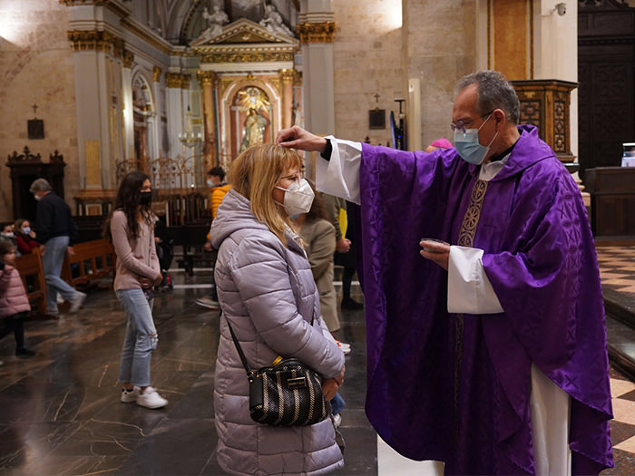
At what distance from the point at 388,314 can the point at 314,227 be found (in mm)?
2095

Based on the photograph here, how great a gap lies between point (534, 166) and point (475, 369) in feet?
2.39

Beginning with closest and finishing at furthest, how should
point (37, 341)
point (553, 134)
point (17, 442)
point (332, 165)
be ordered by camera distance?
point (332, 165)
point (17, 442)
point (37, 341)
point (553, 134)

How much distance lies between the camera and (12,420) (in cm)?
461

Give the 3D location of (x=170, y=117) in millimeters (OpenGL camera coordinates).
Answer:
(-5443, 4483, -24656)

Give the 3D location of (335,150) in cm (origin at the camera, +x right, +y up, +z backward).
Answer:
(7, 33, -255)

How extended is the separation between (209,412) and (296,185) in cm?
264

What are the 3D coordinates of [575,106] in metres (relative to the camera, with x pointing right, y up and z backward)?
(3.77, 1.92, -9.70)

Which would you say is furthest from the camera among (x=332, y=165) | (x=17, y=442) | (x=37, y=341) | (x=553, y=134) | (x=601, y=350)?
(x=553, y=134)

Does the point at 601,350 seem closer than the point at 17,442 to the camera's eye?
Yes

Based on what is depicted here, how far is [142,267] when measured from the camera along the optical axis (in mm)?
4539

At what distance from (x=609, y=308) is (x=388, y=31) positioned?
37.4 ft

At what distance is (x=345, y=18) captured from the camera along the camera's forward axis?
1606 centimetres

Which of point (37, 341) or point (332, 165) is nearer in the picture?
point (332, 165)

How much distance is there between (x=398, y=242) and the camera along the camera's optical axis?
2.59 m

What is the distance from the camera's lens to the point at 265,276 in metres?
2.14

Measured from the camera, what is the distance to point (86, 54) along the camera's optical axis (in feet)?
56.9

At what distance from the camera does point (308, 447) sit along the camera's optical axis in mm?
2205

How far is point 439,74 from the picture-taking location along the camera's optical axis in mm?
9242

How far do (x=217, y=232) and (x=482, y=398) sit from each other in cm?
109

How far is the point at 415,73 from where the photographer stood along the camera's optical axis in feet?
30.4

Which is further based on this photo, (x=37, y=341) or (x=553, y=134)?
(x=553, y=134)

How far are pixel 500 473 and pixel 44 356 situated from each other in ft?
17.0
